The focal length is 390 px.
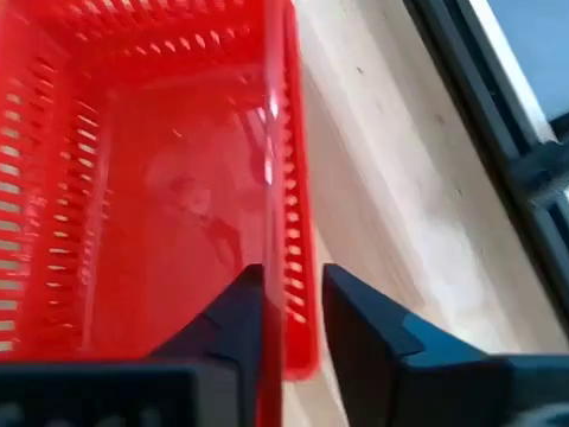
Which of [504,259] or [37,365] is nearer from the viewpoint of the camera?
[37,365]

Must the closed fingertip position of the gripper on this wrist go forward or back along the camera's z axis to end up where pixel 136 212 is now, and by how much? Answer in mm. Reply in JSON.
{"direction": "forward", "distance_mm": 60}

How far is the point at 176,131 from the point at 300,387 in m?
0.14

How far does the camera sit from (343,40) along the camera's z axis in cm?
21.7

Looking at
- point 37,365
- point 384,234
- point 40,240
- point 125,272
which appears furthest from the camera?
point 384,234

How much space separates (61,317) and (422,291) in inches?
6.88

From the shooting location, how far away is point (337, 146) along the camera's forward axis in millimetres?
213

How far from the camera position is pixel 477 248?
8.45 inches

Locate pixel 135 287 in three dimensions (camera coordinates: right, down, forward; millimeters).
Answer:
(-65, 32, 163)

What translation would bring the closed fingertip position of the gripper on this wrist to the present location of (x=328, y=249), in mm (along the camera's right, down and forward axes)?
(20, 0, 99)

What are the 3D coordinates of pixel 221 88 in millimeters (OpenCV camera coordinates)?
(-30, -58, 177)

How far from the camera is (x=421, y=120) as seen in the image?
21.7 cm

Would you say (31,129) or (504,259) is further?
(504,259)

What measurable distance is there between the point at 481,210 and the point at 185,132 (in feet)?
0.53

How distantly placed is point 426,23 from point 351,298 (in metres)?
0.20

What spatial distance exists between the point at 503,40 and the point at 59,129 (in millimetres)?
233

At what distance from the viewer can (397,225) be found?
212mm

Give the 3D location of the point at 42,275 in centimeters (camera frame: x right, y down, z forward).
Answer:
(-9.3, 2.4, 14.1)

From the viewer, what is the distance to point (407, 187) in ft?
0.70

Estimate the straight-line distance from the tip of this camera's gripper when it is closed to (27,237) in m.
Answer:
0.10

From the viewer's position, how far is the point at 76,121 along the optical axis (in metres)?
0.17

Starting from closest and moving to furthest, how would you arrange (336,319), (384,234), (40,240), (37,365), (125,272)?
(37,365), (336,319), (40,240), (125,272), (384,234)

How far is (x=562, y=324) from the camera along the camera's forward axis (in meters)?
0.21

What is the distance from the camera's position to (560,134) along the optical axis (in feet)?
0.72

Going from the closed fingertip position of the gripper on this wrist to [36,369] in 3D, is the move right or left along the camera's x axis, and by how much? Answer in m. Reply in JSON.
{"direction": "left", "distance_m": 0.025}

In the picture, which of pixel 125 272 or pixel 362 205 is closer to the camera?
pixel 125 272

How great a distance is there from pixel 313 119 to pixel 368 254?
3.11 inches
